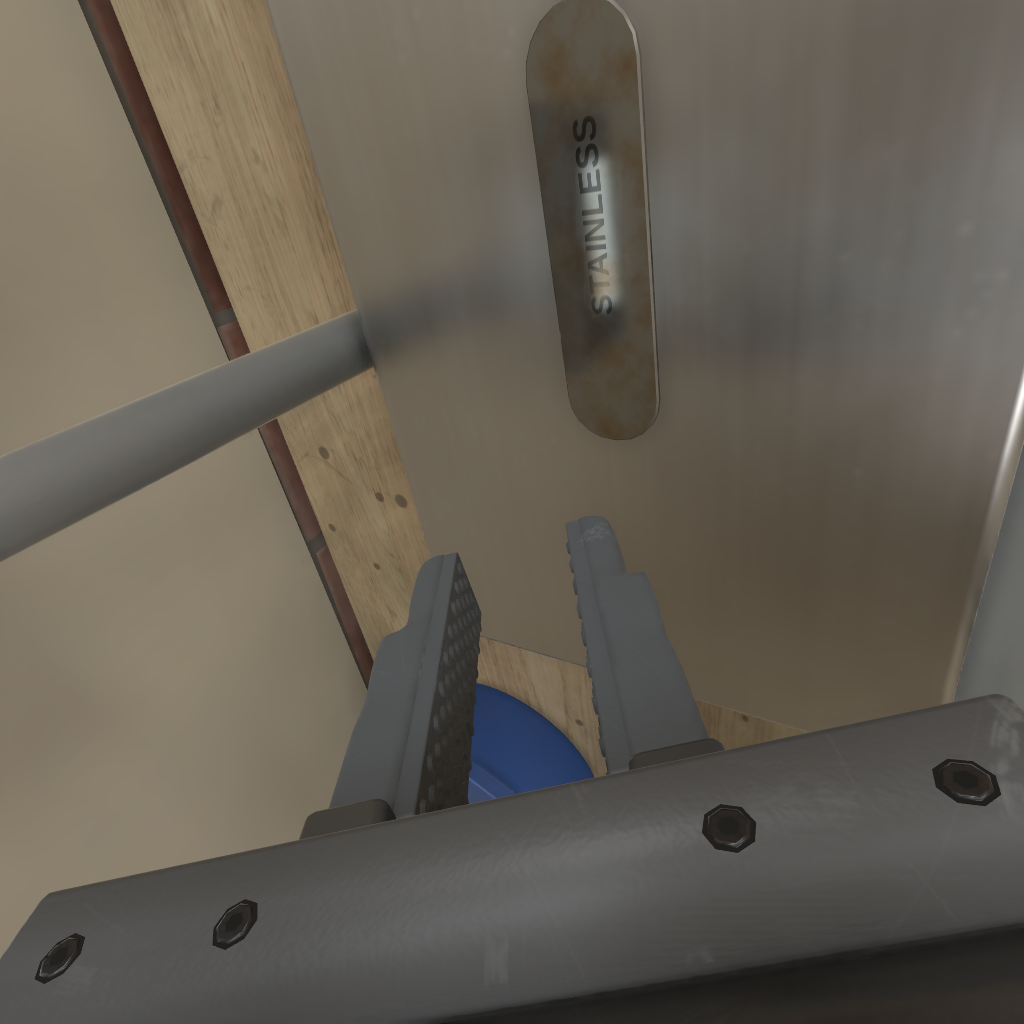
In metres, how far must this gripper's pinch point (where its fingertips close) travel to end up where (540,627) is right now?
0.15

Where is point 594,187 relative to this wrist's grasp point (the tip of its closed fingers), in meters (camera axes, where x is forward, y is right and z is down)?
(0.025, 0.022, -0.110)

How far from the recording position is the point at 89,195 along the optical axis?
1.318 feet

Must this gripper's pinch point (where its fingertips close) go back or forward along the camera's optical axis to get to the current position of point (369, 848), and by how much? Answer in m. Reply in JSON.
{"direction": "back", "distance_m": 0.088}

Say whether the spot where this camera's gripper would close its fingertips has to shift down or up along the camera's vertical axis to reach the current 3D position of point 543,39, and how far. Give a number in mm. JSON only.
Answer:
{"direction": "up", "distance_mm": 143}

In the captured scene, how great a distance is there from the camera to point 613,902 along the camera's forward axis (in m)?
0.05

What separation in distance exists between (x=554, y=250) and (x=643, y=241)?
3.0cm

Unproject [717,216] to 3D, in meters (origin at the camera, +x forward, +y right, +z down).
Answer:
(0.168, 0.057, -0.082)

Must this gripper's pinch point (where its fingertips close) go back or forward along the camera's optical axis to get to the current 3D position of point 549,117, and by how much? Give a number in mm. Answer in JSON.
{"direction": "forward", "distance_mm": 21}

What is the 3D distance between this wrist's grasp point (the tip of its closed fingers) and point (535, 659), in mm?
360

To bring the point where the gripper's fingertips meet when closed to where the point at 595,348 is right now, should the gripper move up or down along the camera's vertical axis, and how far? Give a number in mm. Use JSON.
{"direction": "up", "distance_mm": 70}

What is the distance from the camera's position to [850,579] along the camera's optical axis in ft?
0.67

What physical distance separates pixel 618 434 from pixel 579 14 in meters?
0.12

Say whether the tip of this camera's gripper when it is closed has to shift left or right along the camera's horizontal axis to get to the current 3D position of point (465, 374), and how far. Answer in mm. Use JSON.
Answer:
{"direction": "left", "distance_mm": 21}

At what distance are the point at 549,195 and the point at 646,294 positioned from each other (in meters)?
0.04

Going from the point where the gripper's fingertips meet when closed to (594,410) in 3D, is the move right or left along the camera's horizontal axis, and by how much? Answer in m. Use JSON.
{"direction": "right", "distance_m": 0.027}

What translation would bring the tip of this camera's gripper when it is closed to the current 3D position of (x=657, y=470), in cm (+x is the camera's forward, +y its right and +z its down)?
(6.6, 5.0, -3.0)

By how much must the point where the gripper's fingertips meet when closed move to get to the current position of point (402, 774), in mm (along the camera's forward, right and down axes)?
(-62, -19, 25)

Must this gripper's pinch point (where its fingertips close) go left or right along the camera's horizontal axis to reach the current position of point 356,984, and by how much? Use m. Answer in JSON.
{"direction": "left", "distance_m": 0.016}

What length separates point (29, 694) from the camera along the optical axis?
411 millimetres
